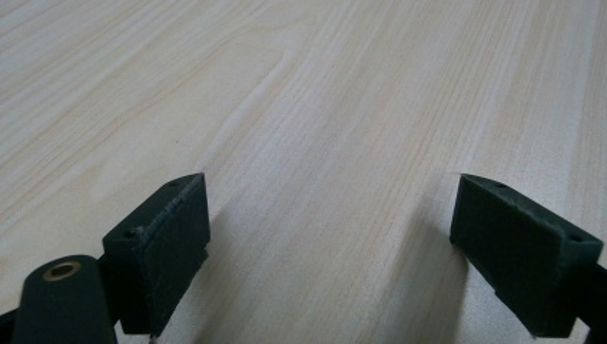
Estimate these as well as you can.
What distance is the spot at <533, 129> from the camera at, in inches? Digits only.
4.9
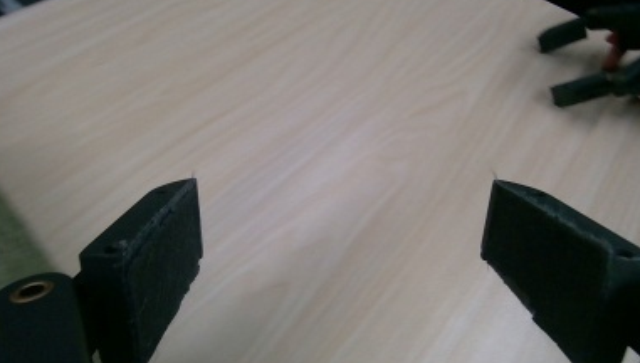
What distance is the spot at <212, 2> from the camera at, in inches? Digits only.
14.5
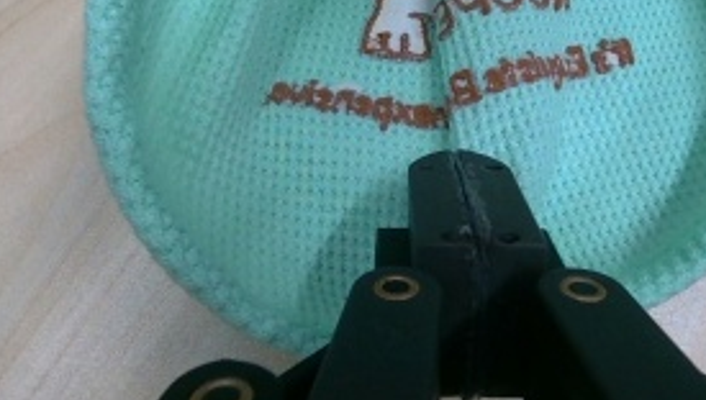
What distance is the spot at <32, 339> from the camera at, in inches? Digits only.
4.4
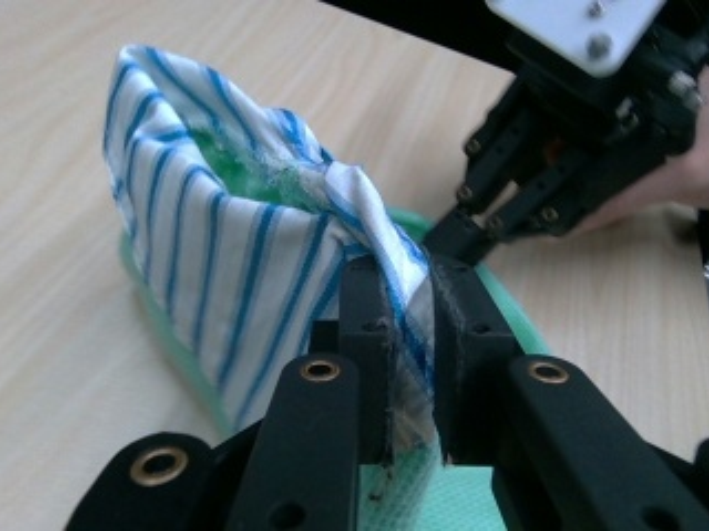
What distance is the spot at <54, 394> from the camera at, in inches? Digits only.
7.0
